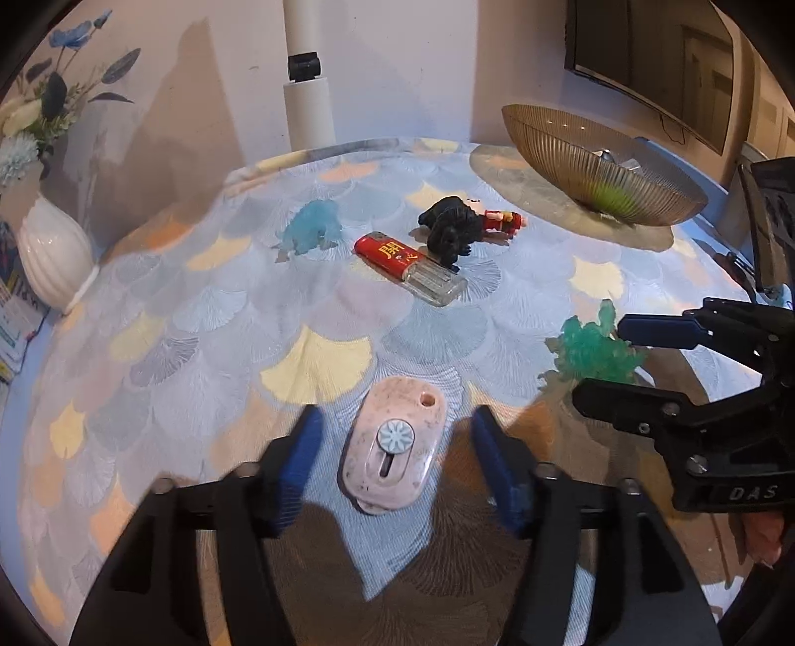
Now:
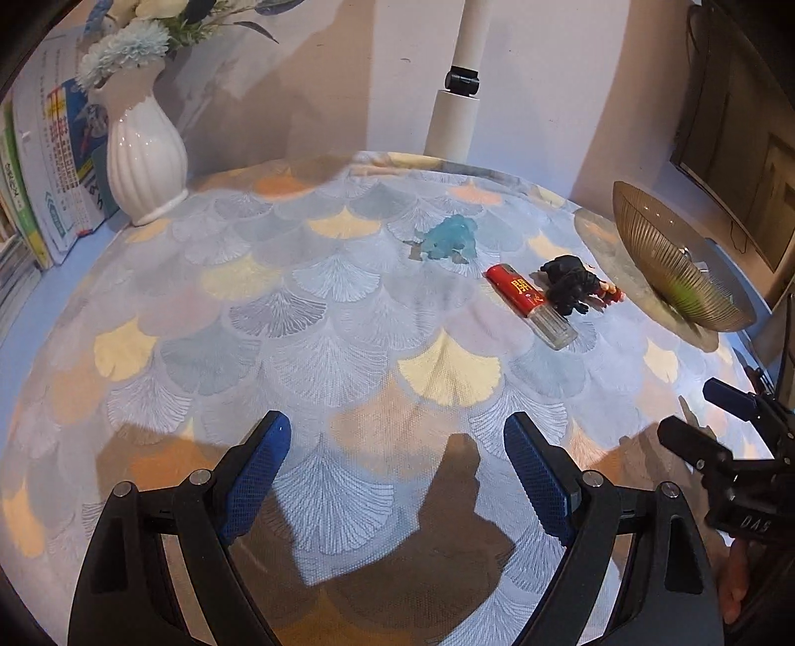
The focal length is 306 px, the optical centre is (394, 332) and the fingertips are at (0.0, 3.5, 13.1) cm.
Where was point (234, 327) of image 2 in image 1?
[133, 385]
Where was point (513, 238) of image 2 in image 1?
[388, 201]
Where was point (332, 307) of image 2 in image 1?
[203, 339]
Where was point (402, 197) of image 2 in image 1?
[267, 203]
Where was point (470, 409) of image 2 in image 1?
[336, 402]
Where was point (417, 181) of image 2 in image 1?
[285, 181]
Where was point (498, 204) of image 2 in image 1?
[371, 173]
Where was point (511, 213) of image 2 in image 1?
[387, 177]
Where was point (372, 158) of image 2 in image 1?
[242, 175]
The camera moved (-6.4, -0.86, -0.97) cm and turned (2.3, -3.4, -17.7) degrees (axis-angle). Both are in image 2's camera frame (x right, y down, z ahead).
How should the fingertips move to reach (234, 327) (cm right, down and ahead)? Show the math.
Match in image 1: (133, 385)
Lens distortion: too large to triangulate
Depth ≈ 15.1 cm
Right of the camera ≈ -8.7 cm
Down from the camera ≈ -0.2 cm
Offset = (right, down, depth) − fingertips = (-8.7, -0.2, 15.1) − (0.0, 3.5, 13.1) = (-8.7, -3.7, 2.0) cm
Between the fingers? no
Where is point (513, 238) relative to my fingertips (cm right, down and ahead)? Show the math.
Match in image 1: (388, 201)
Lens distortion: too large to triangulate
Depth ≈ 24.5 cm
Right of the camera ≈ 10.5 cm
Down from the camera ≈ -8.2 cm
Offset = (right, down, depth) − fingertips = (10.5, -8.2, 24.5) − (0.0, 3.5, 13.1) = (10.5, -11.7, 11.4) cm
Between the fingers? no
